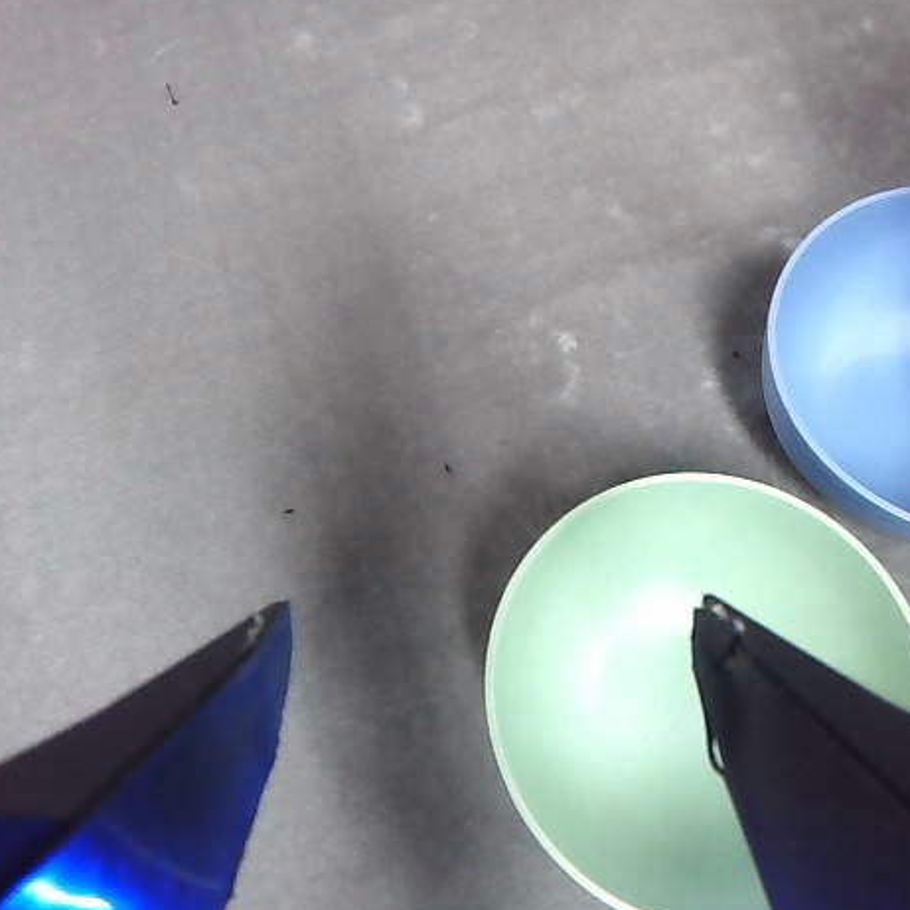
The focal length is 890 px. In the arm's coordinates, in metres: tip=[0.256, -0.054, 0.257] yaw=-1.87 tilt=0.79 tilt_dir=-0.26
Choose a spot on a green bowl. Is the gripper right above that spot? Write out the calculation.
Green bowl: pixel (591, 697)
Going straight down, the gripper lands at: (520, 756)
Offset right in the picture ≈ 0.027 m
Offset up in the picture ≈ 0.026 m
Picture right, in the arm's axes = (cos(yaw), sin(yaw)) = (cos(-1.87), sin(-1.87)) = (-0.295, -0.956)
Picture up, in the arm's axes = (-sin(yaw), cos(yaw)) = (0.956, -0.295)
Move = offset right × picture right + offset up × picture up = 0.027 × (-0.295, -0.956) + 0.026 × (0.956, -0.295) = (0.017, -0.033) m
Goal = tip + move = (0.256, -0.054) + (0.017, -0.033) = (0.273, -0.087) m
Distance to move = √(0.017² + (-0.033)²) = 0.037 m
Lined up (within 0.02 m)? 0.037 ≥ 0.02, so no
